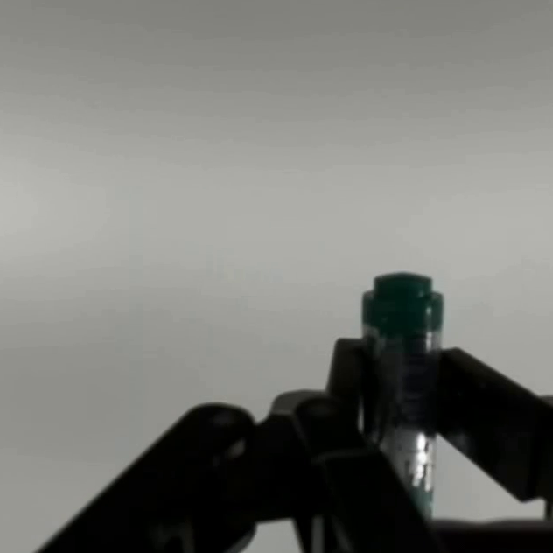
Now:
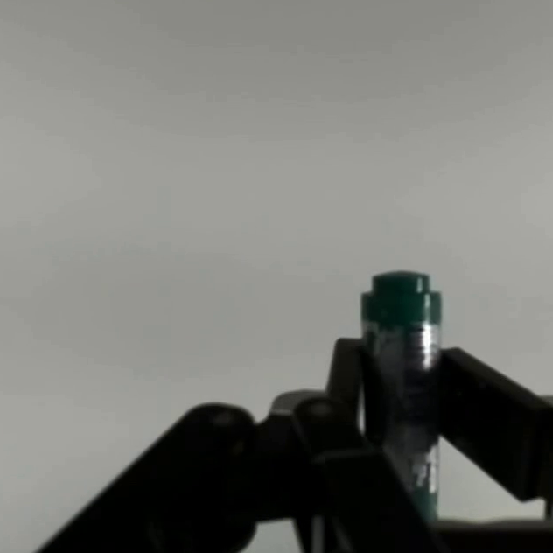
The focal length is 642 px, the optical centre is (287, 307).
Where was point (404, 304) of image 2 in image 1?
moved
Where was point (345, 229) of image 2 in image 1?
[227, 331]
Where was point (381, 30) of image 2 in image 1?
[305, 124]
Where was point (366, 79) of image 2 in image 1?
[279, 175]
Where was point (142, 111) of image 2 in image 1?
[52, 165]
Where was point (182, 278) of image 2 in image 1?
[63, 351]
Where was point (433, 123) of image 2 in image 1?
[334, 236]
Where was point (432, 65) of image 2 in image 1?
[347, 173]
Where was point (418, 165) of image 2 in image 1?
[311, 278]
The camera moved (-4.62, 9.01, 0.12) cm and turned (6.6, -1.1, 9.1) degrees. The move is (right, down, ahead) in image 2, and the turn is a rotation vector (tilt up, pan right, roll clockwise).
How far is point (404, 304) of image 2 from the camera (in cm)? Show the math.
Match in image 1: it moved, so can't triangulate
Estimated depth ≈ 15.3 cm
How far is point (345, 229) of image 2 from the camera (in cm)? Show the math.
Match in image 1: (227, 331)
Lens distortion: small
Corrected for the turn = (227, 331) rotated by (-6.6, 1.1, -9.1) degrees = (249, 414)
Parallax in y = 414 - 229 = 185 px
Pixels from centre = 414 - 307 = 107 px
Depth = (focal length · move down - pixels from centre · move ahead) / parallax = (642 · 9.01 - 107 · 0.12) / 185 = (5784.42 - 12.84) / 185 = 5771.58 / 185 = 31.2 cm
